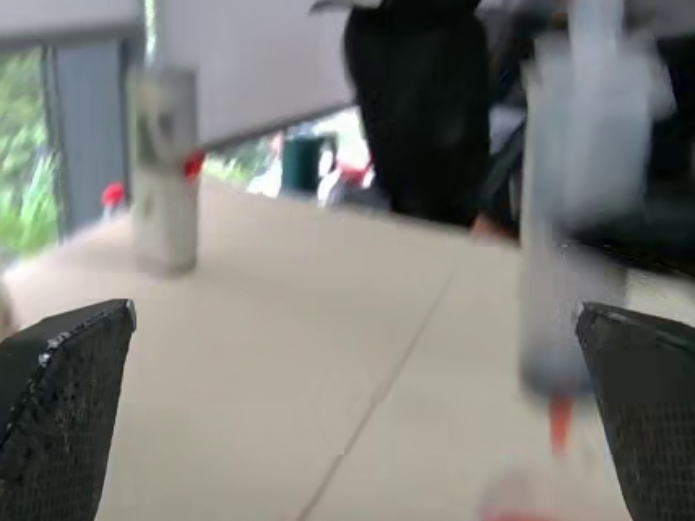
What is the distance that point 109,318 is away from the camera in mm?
89

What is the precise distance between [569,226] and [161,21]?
917 mm

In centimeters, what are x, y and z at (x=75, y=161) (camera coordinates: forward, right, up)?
(100.9, -44.0, 16.1)

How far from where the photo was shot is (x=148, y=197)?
1.812ft

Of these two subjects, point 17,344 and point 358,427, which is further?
point 358,427

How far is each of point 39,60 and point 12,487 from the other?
3.436ft

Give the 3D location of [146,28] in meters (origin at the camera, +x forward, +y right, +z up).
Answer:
(0.960, -0.305, 0.354)

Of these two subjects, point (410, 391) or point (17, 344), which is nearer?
point (17, 344)

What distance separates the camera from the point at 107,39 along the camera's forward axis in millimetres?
921

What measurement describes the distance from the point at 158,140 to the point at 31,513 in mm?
511

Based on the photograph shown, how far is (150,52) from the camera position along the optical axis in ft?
3.187

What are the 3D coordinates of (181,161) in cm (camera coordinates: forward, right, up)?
(54.6, -14.3, 8.5)

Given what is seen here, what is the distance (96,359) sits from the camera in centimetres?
8.3

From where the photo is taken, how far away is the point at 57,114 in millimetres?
986

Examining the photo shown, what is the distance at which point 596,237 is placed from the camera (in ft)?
0.656

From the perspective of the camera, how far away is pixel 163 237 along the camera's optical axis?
564mm

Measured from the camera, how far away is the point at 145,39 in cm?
96.3

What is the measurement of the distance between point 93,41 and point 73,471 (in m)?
0.956

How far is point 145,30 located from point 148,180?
0.516 m

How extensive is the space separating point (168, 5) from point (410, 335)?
2.325 feet
